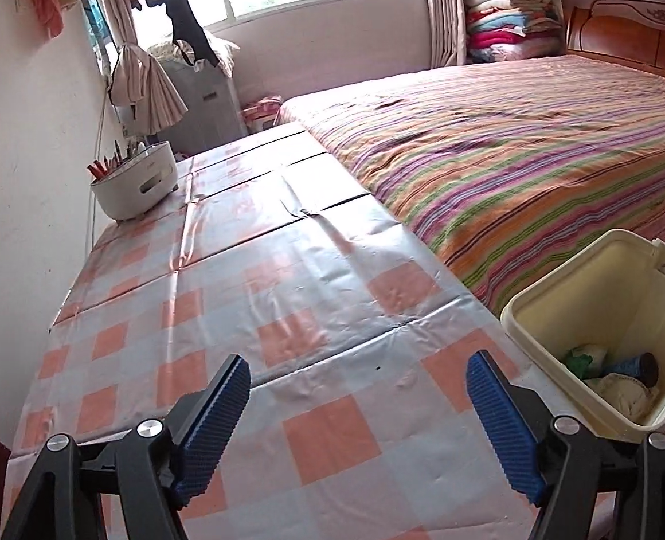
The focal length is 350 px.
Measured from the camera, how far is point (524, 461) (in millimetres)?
68

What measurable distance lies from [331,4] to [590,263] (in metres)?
2.822

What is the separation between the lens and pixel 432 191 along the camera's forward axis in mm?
463

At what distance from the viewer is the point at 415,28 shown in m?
2.403

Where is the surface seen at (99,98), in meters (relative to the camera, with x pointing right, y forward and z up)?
(-1.065, 1.189, 0.755)

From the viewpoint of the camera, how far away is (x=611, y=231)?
294 mm

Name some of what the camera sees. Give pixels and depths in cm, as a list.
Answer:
- dark cylinder (640, 365): 27.3 cm

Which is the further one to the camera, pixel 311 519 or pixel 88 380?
pixel 88 380

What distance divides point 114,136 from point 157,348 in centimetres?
145.1

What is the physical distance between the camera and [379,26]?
235.5 cm

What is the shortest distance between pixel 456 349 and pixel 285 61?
272.0 cm

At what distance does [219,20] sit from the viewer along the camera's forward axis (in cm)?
205.9

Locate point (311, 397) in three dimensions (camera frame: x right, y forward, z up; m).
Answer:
(-0.017, 0.255, -0.096)

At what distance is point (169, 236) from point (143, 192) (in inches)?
7.98

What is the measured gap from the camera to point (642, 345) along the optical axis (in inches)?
11.60

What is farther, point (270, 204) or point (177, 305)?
point (270, 204)

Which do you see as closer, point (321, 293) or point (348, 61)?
point (321, 293)

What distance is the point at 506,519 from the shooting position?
0.476ft
